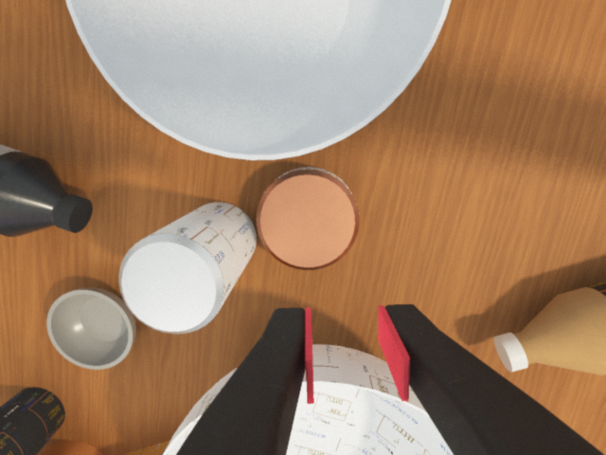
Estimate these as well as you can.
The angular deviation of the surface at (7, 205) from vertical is 55 degrees.
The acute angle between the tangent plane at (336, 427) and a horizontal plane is 0 degrees.
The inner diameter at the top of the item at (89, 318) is 73 millimeters.
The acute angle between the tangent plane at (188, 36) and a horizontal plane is 30 degrees.
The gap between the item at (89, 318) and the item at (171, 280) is 74 millimeters.
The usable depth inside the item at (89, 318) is 22 millimeters.
